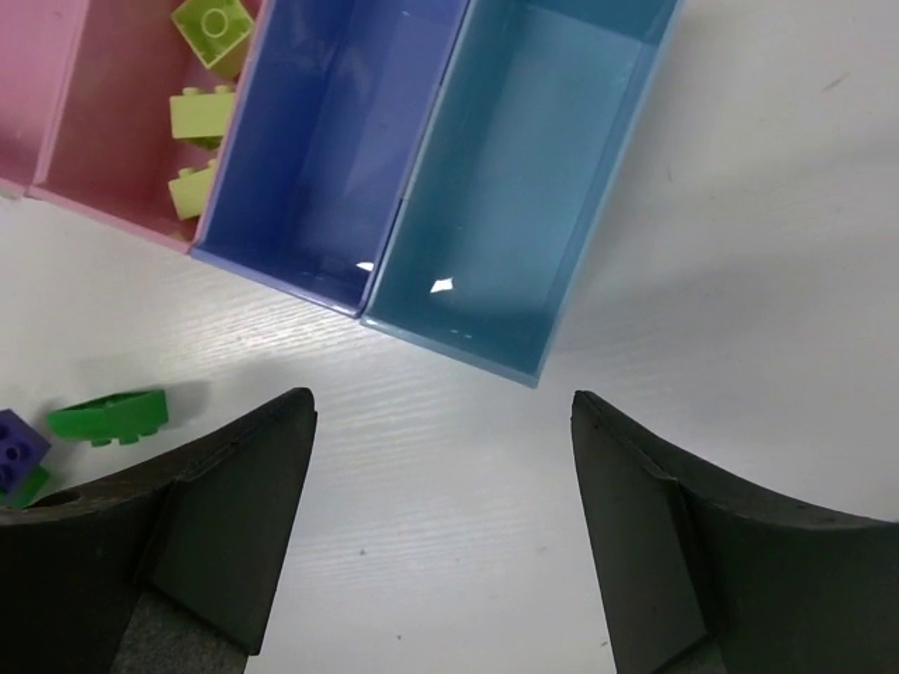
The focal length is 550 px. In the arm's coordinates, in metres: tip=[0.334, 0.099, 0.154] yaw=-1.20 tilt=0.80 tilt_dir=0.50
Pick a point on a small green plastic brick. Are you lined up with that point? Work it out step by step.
Small green plastic brick: pixel (122, 417)
Going straight down, the gripper lands at: (470, 369)
Offset right in the picture ≈ -0.179 m
Offset up in the picture ≈ -0.033 m
Picture right, in the arm's axes = (cos(yaw), sin(yaw)) = (cos(-1.20), sin(-1.20)) = (0.362, -0.932)
Picture up, in the arm's axes = (-sin(yaw), cos(yaw)) = (0.932, 0.362)
Move = offset right × picture right + offset up × picture up = -0.179 × (0.362, -0.932) + (-0.033) × (0.932, 0.362) = (-0.096, 0.155) m
Target = tip + move = (0.334, 0.099) + (-0.096, 0.155) = (0.238, 0.254) m
Distance to move = √((-0.096)² + 0.155²) = 0.182 m
Lined up (within 0.02 m)? 0.182 ≥ 0.02, so no
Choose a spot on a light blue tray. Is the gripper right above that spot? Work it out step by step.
Light blue tray: pixel (548, 83)
Going straight down, the gripper lands at: (470, 369)
Offset right in the picture ≈ 0.030 m
Offset up in the picture ≈ 0.131 m
Picture right, in the arm's axes = (cos(yaw), sin(yaw)) = (cos(-1.20), sin(-1.20)) = (0.362, -0.932)
Picture up, in the arm's axes = (-sin(yaw), cos(yaw)) = (0.932, 0.362)
Move = offset right × picture right + offset up × picture up = 0.030 × (0.362, -0.932) + 0.131 × (0.932, 0.362) = (0.133, 0.019) m
Target = tip + move = (0.334, 0.099) + (0.133, 0.019) = (0.467, 0.118) m
Distance to move = √(0.133² + 0.019²) = 0.134 m
Lined up (within 0.02 m)? 0.134 ≥ 0.02, so no
